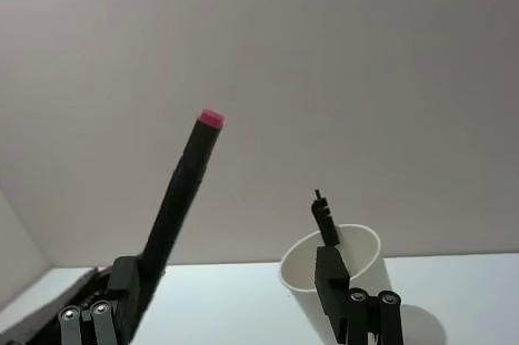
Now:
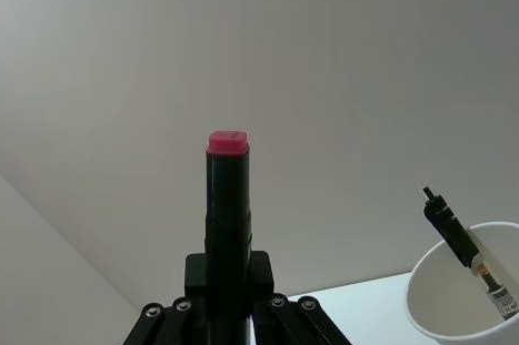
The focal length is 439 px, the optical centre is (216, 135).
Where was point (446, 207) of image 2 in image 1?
[326, 207]
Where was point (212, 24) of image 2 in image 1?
[190, 21]
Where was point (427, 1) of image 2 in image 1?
[355, 55]
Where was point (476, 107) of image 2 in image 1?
[369, 142]
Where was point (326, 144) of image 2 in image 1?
[253, 142]
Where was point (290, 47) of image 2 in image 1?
[247, 58]
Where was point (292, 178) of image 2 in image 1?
[219, 163]
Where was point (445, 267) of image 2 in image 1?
[314, 250]
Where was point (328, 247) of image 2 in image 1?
[232, 228]
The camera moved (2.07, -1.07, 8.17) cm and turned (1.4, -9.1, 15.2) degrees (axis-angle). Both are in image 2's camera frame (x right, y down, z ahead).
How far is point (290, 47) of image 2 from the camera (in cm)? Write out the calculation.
In image 1: (247, 58)
Lens distortion: small
With the camera's turn undone = (247, 58) rotated by (-1.4, 9.1, -15.2) degrees = (297, 53)
Disparity in x = 297 - 290 = 7 px, too small to triangulate
Estimated depth ≈ 38.6 cm
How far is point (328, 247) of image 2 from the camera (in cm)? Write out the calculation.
In image 1: (232, 228)
Lens distortion: small
With the camera's turn undone = (232, 228) rotated by (-1.4, 9.1, -15.2) degrees = (329, 224)
Disparity in y = 224 - 247 = -23 px
Pixels from centre = 224 - 135 = 89 px
Depth = (focal length · move down - pixels from centre · move ahead) / disparity = (439 · (-1.07) - 89 · 8.17) / (-23) = (-469.73 - 727.13) / (-23) = -1196.86 / (-23) = 52.0 cm
